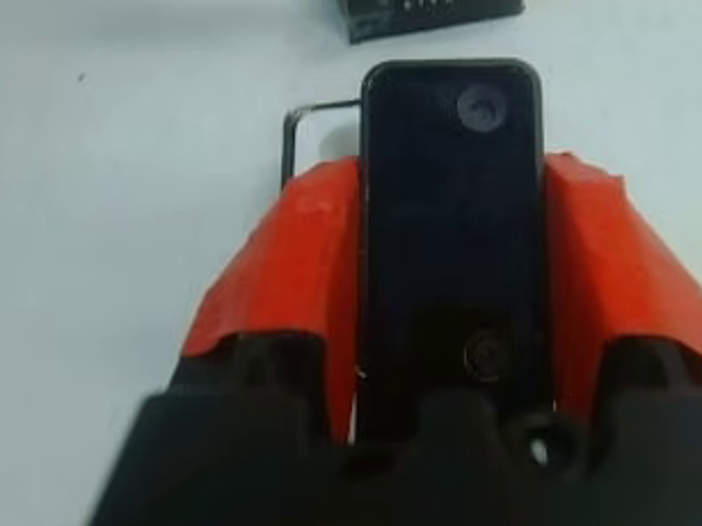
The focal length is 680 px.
The spot at x=142, y=271 sits 19.3 cm from the camera.
The spot at x=661, y=204 and the spot at x=193, y=309 are 12.4 cm apart.
In the depth comparison of the spot at x=661, y=204 and the spot at x=3, y=211, the closer one is the spot at x=661, y=204.
The depth at the spot at x=193, y=309 is 18.5 cm.
Comparing how far the spot at x=680, y=243 and the spot at x=339, y=35 are from the camera, the nearer is the spot at x=680, y=243.
